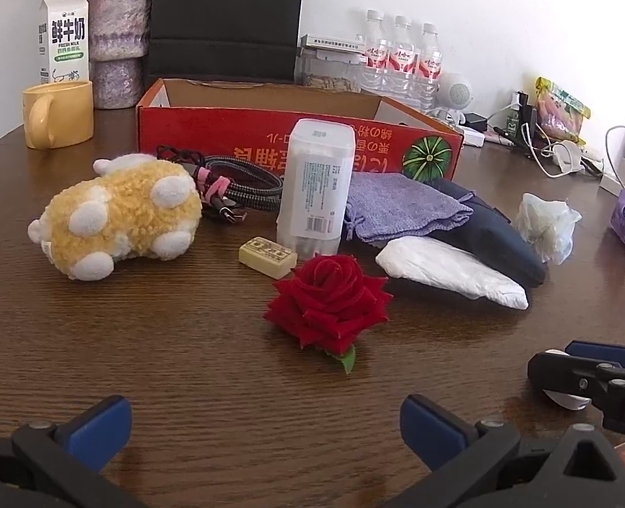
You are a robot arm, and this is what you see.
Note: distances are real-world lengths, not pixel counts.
**Question:** Work out how far point (x=286, y=332) is from point (x=290, y=215).
**Answer:** The distance is about 8.2 cm.

**Question:** Work out how much farther point (x=483, y=61) lies from the camera than point (x=567, y=384) does.
**Answer:** It's 67.8 cm farther away.

**Question:** Tell me how far into the scene point (x=523, y=460) sits, measured from the camera.
**Answer:** 7.9 cm, roughly.

**Question:** Need to know if point (x=286, y=332) is further from the camera than point (x=329, y=102). Answer yes or no.
**Answer:** No

**Question:** How far off is point (x=567, y=384) from point (x=483, y=61)?
**Answer:** About 89.1 cm apart.

**Question:** Report the depth value at point (x=290, y=215).
**Answer:** Estimated at 26.7 cm.

**Question:** What's the depth to point (x=267, y=494)?
**Answer:** It's about 13.4 cm away.

